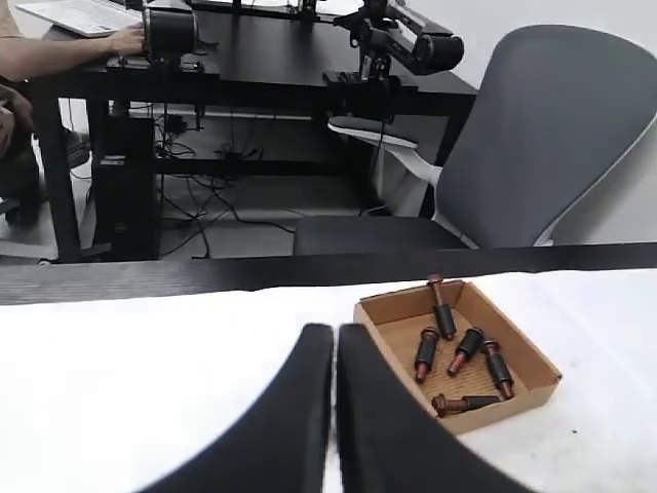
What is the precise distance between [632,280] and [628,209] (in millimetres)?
360

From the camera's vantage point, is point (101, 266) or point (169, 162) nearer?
point (101, 266)

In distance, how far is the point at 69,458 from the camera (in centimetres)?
39.7

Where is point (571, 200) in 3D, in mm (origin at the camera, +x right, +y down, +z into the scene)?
(460, -45, 971)

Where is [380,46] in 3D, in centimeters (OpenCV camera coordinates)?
(13.2, -46.1, 131.8)

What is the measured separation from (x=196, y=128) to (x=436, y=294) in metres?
2.496

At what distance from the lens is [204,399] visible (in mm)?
460

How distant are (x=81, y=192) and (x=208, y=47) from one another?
73.5cm

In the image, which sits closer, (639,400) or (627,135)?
(639,400)

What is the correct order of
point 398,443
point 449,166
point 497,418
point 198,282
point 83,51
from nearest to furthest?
point 398,443
point 497,418
point 198,282
point 83,51
point 449,166

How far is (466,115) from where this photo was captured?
57.54 inches

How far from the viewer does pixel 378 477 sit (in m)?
0.061

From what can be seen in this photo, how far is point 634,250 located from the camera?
2.631ft

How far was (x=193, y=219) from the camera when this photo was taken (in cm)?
206.6

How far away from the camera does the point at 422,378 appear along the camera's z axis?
1.665 feet

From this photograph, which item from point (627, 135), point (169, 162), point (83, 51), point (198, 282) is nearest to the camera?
point (198, 282)

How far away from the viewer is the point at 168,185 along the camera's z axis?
2.274 meters

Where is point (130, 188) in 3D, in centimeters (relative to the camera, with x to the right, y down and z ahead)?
(-64.0, -11.6, 164.2)

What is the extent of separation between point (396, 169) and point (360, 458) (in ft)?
6.720

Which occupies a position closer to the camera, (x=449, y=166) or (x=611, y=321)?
(x=611, y=321)

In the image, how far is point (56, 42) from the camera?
3.818 feet

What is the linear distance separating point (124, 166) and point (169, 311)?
1174mm

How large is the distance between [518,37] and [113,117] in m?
1.350
